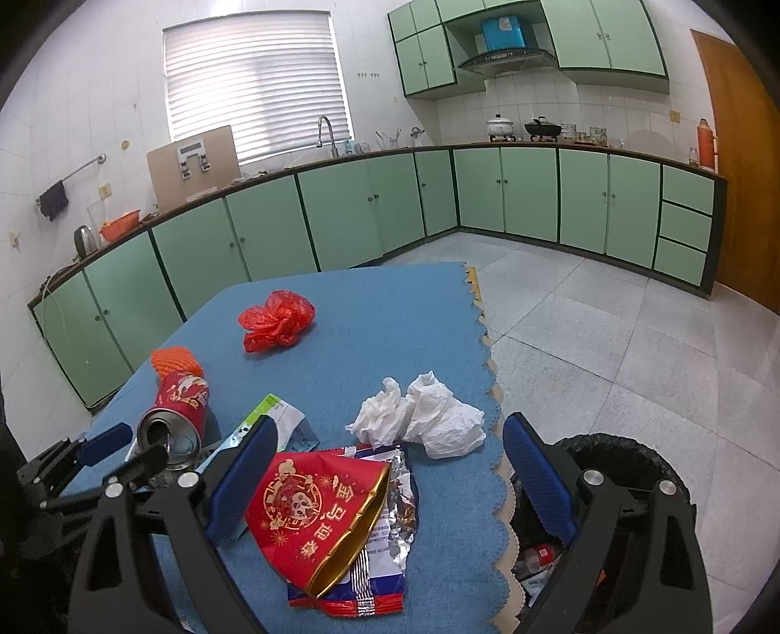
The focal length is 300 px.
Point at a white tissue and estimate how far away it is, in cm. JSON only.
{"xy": [429, 417], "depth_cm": 19.9}
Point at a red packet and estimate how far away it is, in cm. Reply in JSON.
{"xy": [315, 507], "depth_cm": 15.3}
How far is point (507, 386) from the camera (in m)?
0.91
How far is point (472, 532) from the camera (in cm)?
14.8
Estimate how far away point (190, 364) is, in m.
0.30
